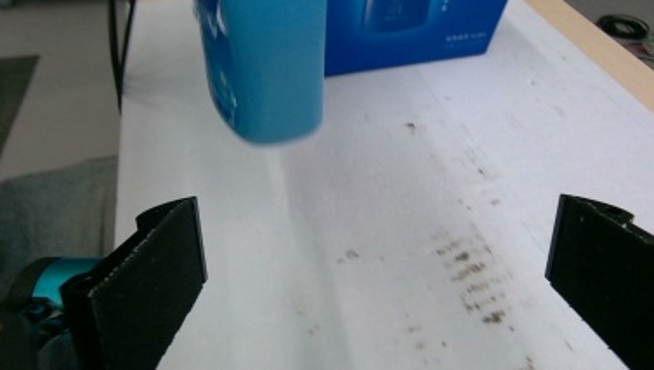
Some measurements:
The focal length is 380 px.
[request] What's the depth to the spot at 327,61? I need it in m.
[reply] It's roughly 0.375 m from the lens.
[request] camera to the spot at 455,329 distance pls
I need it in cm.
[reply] Somewhere near 24.1 cm.
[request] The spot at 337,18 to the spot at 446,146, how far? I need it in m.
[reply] Best guess: 0.152 m.
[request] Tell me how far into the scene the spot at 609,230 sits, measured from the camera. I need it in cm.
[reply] Maybe 7.7 cm.
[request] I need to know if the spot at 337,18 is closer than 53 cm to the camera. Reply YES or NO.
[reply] YES
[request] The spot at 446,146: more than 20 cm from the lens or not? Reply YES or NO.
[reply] YES
